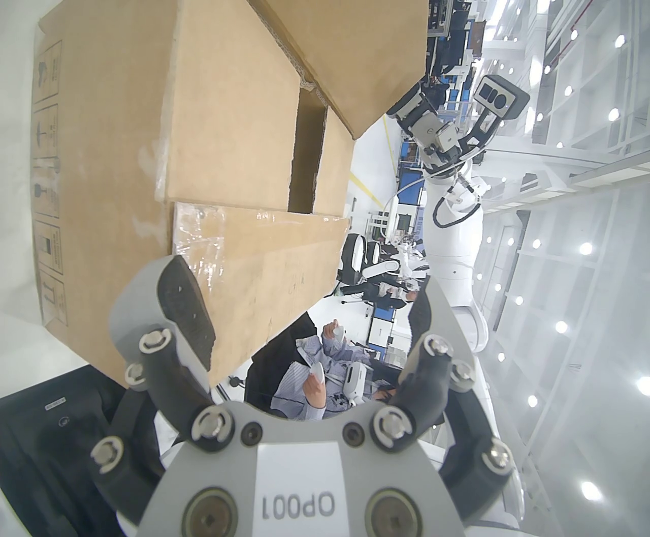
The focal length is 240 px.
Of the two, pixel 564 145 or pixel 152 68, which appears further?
pixel 564 145

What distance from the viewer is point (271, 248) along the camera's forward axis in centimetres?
19.2

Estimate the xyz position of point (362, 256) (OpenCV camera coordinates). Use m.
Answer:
(0.779, -0.129, 3.568)

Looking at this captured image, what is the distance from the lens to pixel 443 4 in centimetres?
333.9

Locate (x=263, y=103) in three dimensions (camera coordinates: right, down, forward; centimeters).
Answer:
(-2.9, -10.3, 15.2)

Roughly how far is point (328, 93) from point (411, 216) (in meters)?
7.523

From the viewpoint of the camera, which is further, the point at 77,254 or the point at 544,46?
the point at 544,46

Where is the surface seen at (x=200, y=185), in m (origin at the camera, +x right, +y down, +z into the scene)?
(-0.055, -0.040, 0.122)

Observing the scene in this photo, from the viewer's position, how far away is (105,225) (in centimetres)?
12.2

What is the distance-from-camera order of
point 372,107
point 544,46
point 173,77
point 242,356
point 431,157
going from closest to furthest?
point 173,77, point 242,356, point 372,107, point 431,157, point 544,46

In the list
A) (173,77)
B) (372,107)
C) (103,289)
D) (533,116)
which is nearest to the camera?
(173,77)

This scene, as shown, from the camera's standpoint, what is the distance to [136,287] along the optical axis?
0.088 m

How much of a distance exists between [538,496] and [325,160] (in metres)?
8.429

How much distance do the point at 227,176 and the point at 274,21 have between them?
0.338 ft

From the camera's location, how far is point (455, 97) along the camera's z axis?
19.274 feet

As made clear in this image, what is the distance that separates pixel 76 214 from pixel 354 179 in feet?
12.678

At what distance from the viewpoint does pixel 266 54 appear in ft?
0.475

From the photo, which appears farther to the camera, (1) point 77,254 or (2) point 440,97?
(2) point 440,97

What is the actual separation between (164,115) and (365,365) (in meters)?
1.151

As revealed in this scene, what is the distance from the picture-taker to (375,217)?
562.4cm

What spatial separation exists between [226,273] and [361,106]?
26.7 cm

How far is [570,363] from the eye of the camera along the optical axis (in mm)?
4499

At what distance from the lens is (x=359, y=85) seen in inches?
9.79
